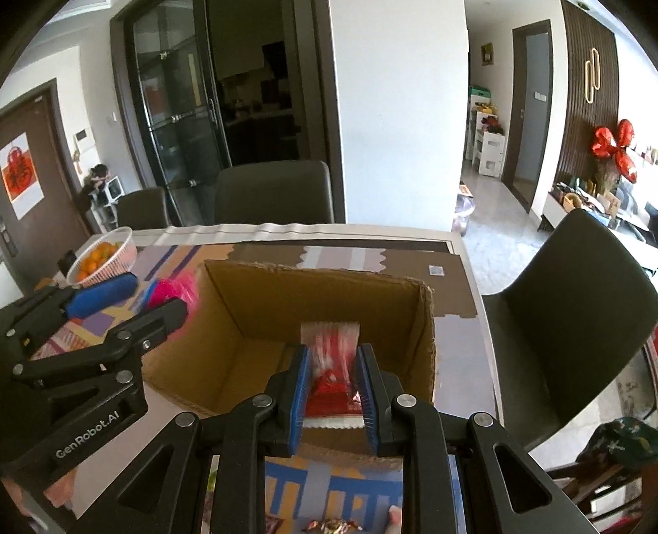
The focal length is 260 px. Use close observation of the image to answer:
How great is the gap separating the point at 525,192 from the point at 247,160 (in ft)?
11.802

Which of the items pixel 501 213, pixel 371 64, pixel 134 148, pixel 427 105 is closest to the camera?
pixel 371 64

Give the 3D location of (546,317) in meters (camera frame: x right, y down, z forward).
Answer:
(0.529, 0.114, 0.454)

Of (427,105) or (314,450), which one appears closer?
(314,450)

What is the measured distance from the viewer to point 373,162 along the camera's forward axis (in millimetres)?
1181

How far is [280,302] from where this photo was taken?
0.268m

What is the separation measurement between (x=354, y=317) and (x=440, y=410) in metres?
0.157

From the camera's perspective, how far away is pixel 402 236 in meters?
0.529

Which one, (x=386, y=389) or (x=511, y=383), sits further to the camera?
(x=511, y=383)

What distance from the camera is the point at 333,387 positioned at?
0.101 metres

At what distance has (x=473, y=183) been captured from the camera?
8.395ft

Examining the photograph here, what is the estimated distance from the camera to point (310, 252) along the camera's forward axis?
1.668ft

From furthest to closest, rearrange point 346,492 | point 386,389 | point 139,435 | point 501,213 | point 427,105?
1. point 501,213
2. point 427,105
3. point 139,435
4. point 346,492
5. point 386,389

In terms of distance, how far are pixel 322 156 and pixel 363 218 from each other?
424 mm

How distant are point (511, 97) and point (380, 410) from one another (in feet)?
11.568

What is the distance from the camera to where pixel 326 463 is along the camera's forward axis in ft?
0.716

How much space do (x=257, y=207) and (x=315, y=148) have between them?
2.861 feet

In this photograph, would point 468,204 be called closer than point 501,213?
Yes

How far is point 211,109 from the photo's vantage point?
120.4 centimetres

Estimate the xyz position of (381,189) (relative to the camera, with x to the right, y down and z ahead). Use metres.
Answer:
(0.268, -0.401, 1.263)

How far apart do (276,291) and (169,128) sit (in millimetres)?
1816

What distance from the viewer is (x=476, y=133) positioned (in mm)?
2705

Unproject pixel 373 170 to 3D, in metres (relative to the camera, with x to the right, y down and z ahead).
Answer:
(0.217, -0.479, 1.208)
